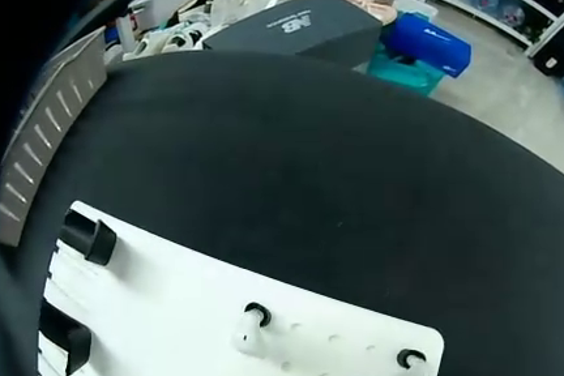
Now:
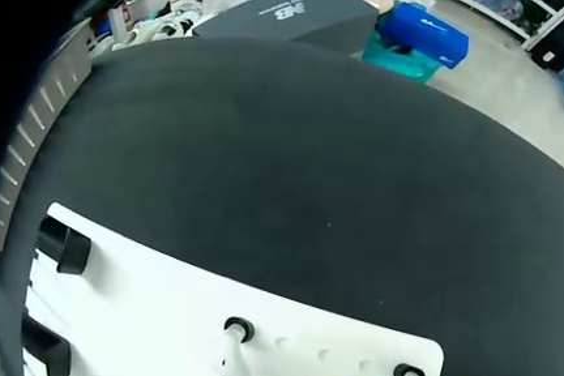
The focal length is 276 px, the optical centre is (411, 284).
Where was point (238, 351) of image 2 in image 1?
[256, 333]
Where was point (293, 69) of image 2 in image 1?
[304, 83]
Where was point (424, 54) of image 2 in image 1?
[428, 64]
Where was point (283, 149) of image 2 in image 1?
[298, 156]
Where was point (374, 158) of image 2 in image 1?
[380, 164]
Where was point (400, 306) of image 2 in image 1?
[404, 297]
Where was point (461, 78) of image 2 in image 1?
[465, 88]
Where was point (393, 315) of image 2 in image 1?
[398, 305]
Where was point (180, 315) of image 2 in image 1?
[202, 302]
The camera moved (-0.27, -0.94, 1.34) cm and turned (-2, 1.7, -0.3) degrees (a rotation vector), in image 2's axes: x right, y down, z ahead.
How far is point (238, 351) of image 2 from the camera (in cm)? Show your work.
In image 1: (256, 333)
Lens distortion: too large to triangulate
Depth by eye ≈ 8.3 cm
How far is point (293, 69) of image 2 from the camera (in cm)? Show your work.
In image 1: (304, 83)
Lens distortion: too large to triangulate
Depth by eye ≈ 13.7 cm
